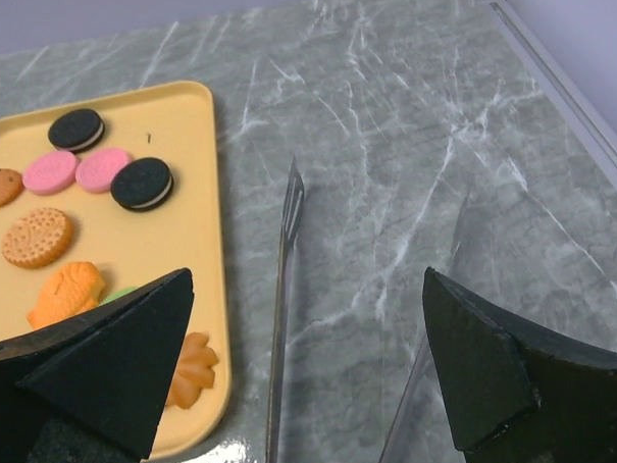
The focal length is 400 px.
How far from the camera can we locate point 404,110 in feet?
1.10

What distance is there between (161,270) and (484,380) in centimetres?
22.9

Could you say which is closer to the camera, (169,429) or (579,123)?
(169,429)

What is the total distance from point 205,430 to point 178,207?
159mm

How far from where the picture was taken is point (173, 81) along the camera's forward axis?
0.40 meters

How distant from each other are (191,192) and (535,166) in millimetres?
258

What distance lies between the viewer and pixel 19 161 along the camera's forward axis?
35.1 centimetres

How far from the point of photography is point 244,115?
1.165 ft

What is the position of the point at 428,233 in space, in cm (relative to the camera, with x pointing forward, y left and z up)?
(26.9, -8.1, -0.1)

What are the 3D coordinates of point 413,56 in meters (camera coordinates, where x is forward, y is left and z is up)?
(0.376, -0.100, 0.166)

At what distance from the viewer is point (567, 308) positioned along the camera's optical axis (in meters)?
0.23

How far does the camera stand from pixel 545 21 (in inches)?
16.04

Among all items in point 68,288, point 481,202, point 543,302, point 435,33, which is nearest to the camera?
point 543,302

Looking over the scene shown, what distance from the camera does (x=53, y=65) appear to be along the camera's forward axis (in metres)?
0.44

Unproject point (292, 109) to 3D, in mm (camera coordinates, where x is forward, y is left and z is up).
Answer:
(352, 14, 107)

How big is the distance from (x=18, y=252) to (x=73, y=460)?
0.25 meters

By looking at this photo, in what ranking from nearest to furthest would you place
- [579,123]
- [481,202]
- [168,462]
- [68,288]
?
[168,462] < [68,288] < [481,202] < [579,123]

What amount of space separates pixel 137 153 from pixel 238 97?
103 millimetres

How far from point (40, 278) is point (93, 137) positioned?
0.13 meters

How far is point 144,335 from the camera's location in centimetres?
11.3

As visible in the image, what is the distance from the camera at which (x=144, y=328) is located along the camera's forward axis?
0.11 meters

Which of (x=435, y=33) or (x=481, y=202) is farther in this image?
(x=435, y=33)

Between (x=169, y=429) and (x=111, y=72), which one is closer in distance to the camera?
(x=169, y=429)
